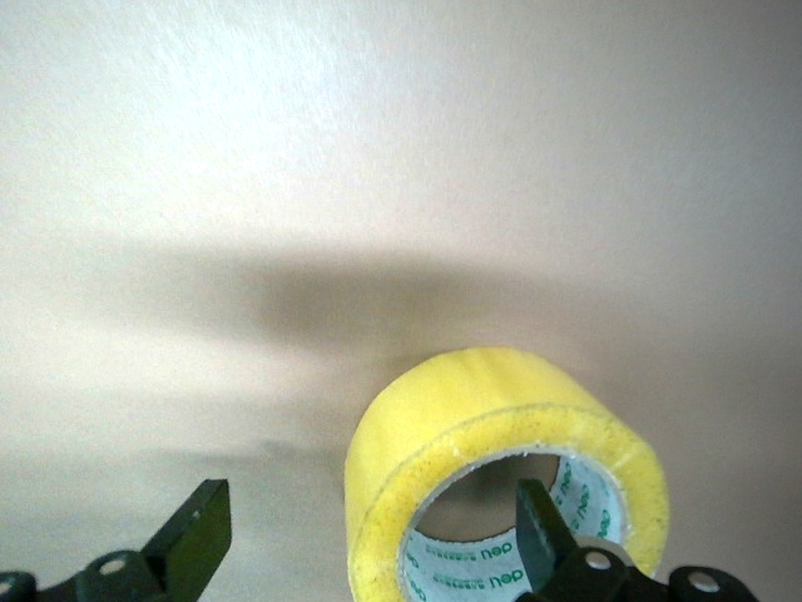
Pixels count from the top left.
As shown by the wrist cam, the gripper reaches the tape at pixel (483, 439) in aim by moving up.
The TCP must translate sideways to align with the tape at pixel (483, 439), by 0.032 m right.
